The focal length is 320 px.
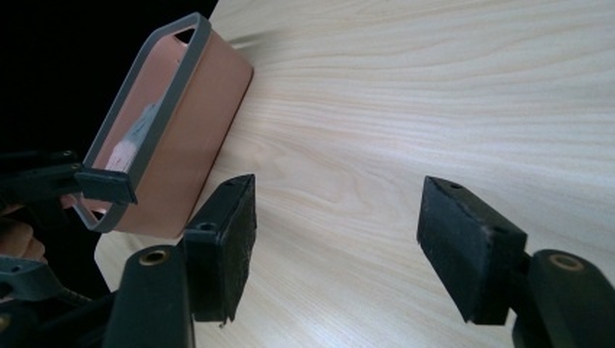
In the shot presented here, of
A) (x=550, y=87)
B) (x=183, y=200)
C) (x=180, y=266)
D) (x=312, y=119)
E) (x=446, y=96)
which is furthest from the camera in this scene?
(x=183, y=200)

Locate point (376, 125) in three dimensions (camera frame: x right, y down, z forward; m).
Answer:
(0.055, -0.039, 0.251)

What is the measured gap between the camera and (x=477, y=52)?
0.712 feet

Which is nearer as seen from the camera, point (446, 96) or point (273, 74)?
point (446, 96)

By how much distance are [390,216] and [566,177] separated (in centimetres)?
9.7

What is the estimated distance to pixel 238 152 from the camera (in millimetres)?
365

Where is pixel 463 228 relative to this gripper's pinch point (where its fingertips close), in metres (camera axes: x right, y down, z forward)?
(0.030, 0.007, -0.035)

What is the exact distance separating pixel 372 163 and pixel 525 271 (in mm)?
175

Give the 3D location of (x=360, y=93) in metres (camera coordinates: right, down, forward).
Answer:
(0.047, -0.070, 0.275)

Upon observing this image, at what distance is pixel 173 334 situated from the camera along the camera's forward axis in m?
0.048

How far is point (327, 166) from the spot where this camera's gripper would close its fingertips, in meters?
0.158

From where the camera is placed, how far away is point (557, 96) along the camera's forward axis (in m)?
0.176

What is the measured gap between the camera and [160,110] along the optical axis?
32.6cm

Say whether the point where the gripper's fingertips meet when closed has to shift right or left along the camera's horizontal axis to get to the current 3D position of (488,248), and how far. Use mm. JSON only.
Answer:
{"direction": "right", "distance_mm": 31}

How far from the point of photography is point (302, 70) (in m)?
0.344

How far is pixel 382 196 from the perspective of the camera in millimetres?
225

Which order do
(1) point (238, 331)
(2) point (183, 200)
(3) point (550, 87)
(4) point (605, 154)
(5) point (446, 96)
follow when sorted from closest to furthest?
(4) point (605, 154)
(3) point (550, 87)
(5) point (446, 96)
(1) point (238, 331)
(2) point (183, 200)

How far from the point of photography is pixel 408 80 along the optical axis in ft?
0.811

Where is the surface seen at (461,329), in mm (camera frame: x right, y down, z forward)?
(82, 82, 165)

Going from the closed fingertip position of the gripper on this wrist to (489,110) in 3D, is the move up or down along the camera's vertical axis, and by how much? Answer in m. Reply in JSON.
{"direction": "up", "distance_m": 0.046}

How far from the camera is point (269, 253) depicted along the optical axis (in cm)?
27.7

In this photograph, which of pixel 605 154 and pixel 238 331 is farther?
pixel 238 331

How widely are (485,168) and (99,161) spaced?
48.7cm

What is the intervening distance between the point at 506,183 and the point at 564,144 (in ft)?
0.111

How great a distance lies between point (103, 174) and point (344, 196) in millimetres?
176

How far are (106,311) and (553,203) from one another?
0.193 m

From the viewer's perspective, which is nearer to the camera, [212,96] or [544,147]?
[544,147]
